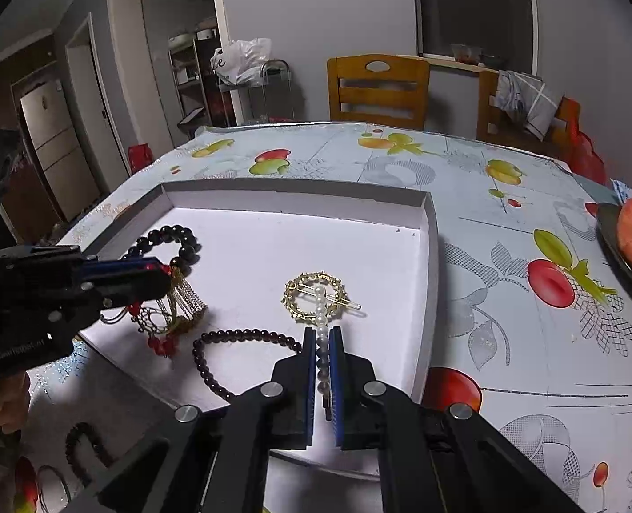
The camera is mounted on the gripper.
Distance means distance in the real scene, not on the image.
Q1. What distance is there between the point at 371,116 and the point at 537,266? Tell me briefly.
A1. The distance is about 100 cm.

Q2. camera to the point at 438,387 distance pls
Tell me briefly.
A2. Close to 12 cm.

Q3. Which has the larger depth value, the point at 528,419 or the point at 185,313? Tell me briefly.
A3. The point at 185,313, I'd say.

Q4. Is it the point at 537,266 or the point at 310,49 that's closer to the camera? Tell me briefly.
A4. The point at 537,266 is in front.

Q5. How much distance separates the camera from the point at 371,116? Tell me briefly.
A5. I'd estimate 99 cm.

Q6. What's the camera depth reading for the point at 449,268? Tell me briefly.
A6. Looks like 19 cm.

